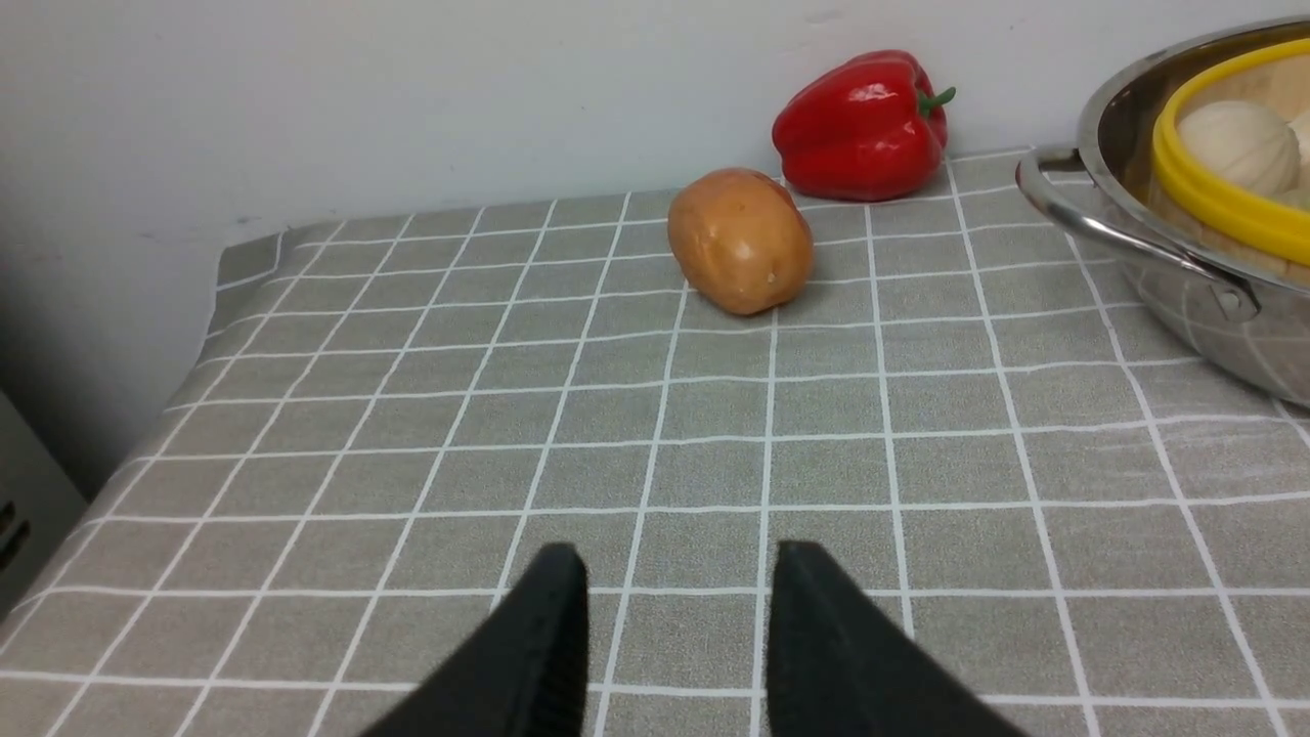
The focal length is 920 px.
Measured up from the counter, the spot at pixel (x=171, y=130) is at 2.6in.
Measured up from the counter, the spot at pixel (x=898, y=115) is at 2.0in.
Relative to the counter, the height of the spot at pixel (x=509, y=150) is 1.1in.
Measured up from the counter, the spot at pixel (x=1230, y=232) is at 2.6in.
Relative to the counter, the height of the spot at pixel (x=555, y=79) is 2.7in.
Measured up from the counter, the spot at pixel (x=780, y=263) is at 1.3in.
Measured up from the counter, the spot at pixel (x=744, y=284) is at 1.1in.
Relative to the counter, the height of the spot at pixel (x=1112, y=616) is 0.0in.
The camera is 9.8in above the counter.
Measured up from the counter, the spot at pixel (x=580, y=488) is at 0.0in.
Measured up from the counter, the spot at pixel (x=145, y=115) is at 3.1in.
